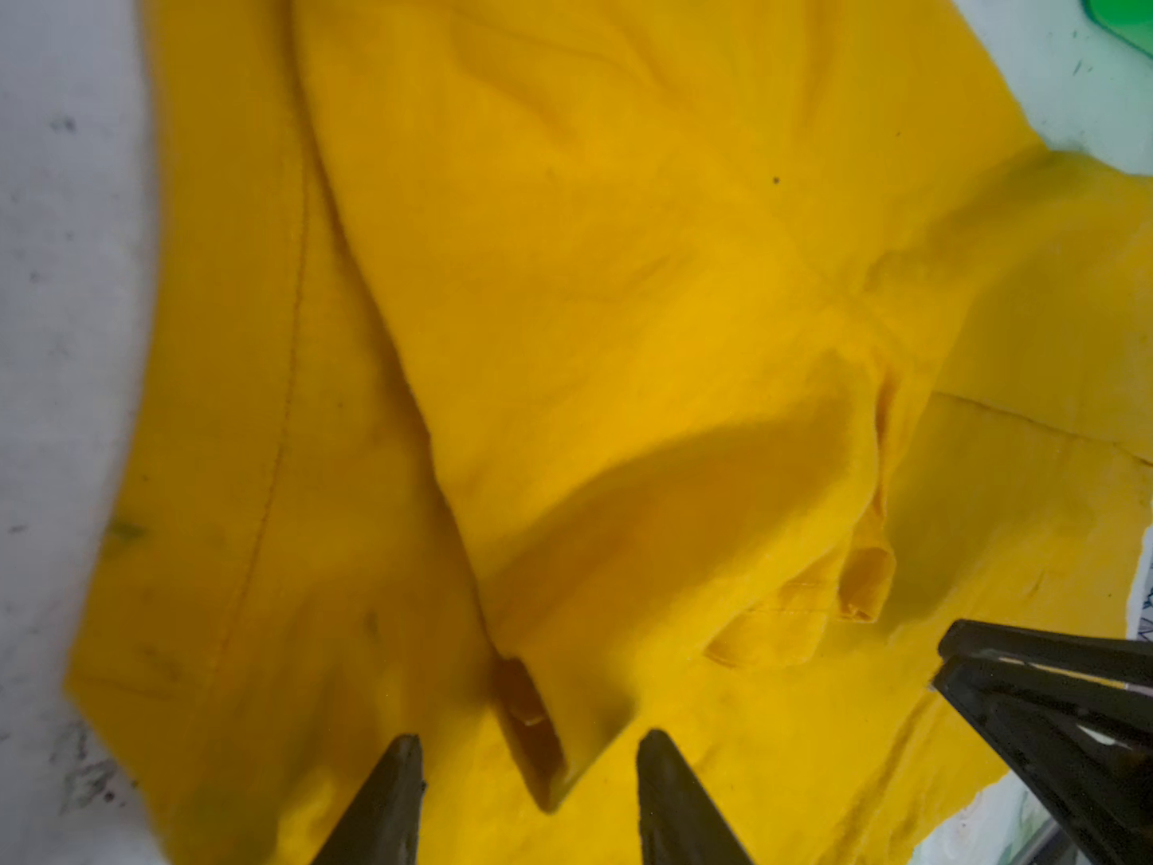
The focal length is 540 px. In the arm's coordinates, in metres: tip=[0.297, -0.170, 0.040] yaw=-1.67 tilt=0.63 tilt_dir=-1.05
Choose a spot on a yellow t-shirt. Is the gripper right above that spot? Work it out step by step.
Yellow t-shirt: pixel (660, 316)
Where the gripper would land: (468, 701)
Error right in the image ≈ 0.043 m
Error up in the image ≈ 0.078 m
Image right, in the arm's axes = (cos(yaw), sin(yaw)) = (cos(-1.67), sin(-1.67)) = (-0.099, -0.995)
Image up, in the arm's axes = (-sin(yaw), cos(yaw)) = (0.995, -0.099)
Move = error right * image right + error up * image up = 0.043 * (-0.099, -0.995) + 0.078 * (0.995, -0.099) = (0.073, -0.051) m
Target = tip + move = (0.297, -0.170) + (0.073, -0.051) = (0.370, -0.221) m
Distance to move = sqrt(0.073^2 + (-0.051)^2) = 0.089 m
Lined up (within 0.02 m)? 0.089 >= 0.02, so no
